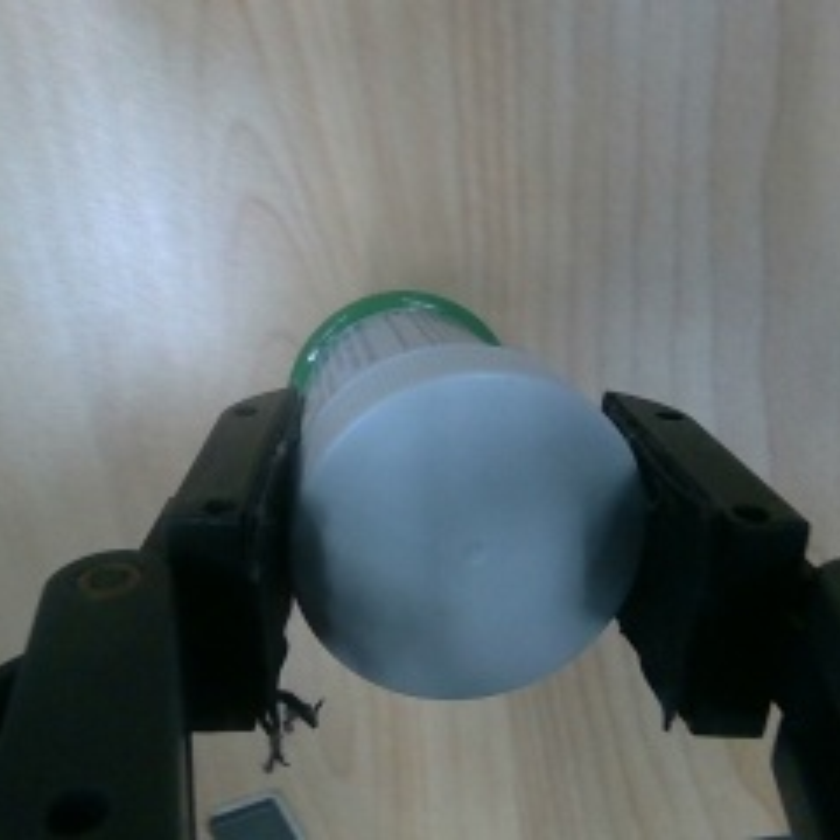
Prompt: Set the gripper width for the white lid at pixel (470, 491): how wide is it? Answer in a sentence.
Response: Measured across, the white lid at pixel (470, 491) comes to 3.8 cm.

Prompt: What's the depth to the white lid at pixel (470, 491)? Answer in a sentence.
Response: The z-distance from the camera to the white lid at pixel (470, 491) is 8.0 cm.

